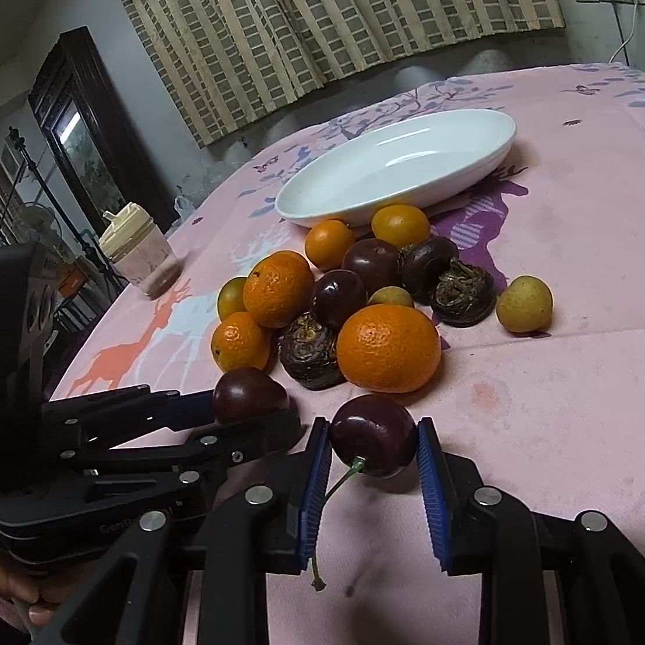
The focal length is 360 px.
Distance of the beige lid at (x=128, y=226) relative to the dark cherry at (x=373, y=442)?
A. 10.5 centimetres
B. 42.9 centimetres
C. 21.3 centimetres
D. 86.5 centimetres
B.
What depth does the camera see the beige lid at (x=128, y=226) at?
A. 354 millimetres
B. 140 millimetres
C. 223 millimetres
A.
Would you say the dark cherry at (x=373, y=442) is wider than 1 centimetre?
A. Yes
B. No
A.
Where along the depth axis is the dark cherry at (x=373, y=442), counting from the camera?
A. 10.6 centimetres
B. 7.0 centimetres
A.
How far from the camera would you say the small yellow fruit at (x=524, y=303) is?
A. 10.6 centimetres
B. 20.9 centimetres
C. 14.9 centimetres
C.
